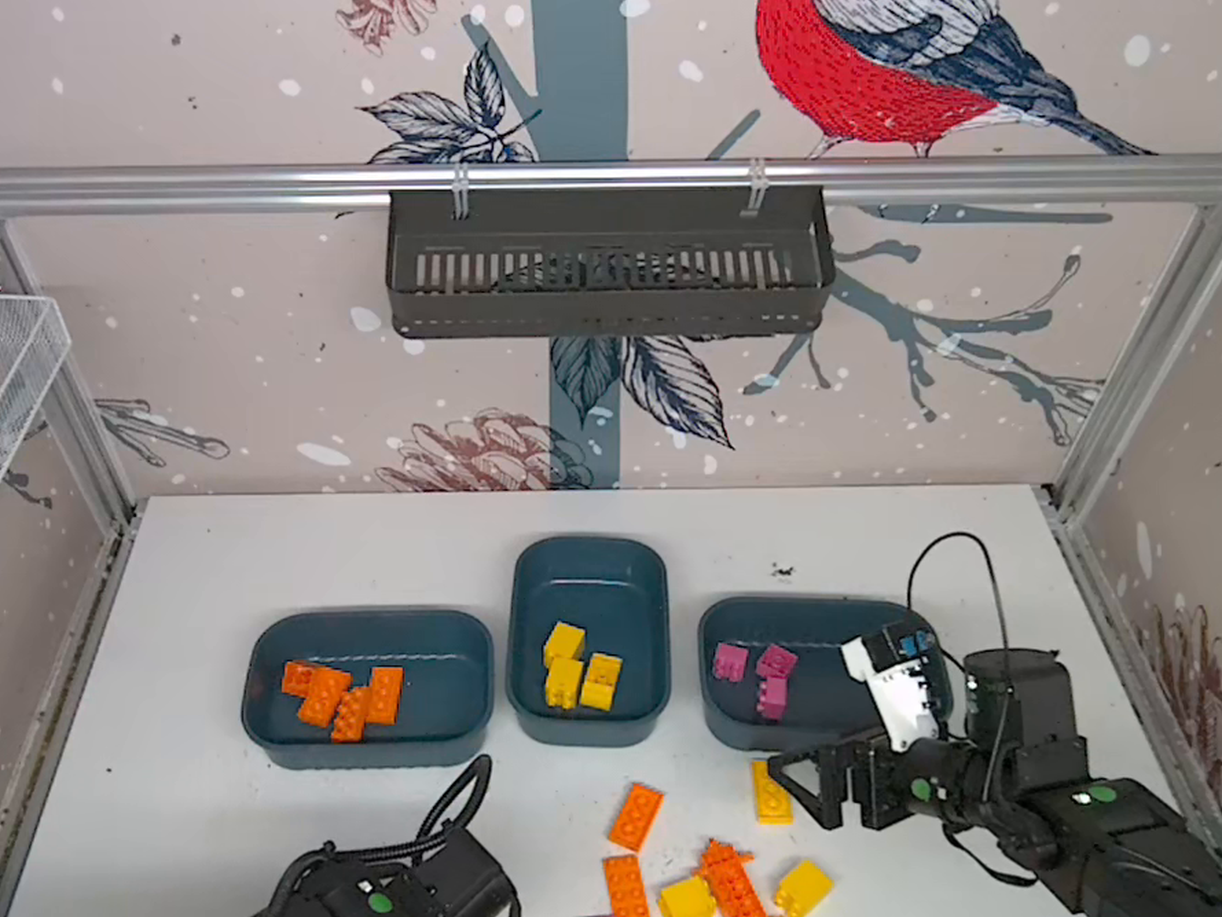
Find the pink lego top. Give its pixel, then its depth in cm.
(777, 663), 106.4 cm
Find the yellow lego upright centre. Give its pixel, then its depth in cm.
(604, 672), 105.8 cm
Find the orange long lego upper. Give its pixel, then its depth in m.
(638, 807), 0.968 m
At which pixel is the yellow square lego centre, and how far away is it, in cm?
(685, 906), 89.3 cm
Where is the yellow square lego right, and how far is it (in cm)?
(800, 890), 89.9 cm
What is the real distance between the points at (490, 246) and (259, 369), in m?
0.338
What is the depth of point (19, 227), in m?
1.017
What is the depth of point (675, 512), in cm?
126.1
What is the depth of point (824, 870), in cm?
92.3
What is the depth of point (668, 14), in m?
0.891
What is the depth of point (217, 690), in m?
1.062
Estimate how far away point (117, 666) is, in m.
1.102
